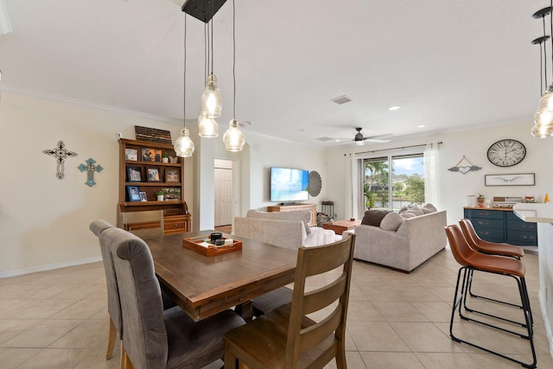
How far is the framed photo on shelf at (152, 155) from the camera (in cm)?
421.9
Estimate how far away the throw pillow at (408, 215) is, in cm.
375.8
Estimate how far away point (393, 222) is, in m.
3.445
